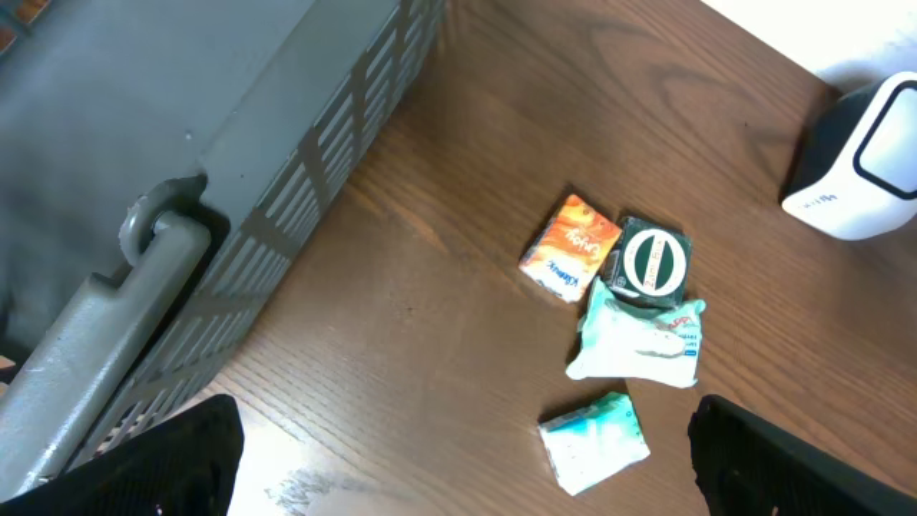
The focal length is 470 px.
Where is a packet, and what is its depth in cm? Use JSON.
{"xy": [641, 341], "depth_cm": 36.5}
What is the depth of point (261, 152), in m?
0.107
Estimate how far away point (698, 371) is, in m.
0.408
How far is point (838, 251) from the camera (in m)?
0.449
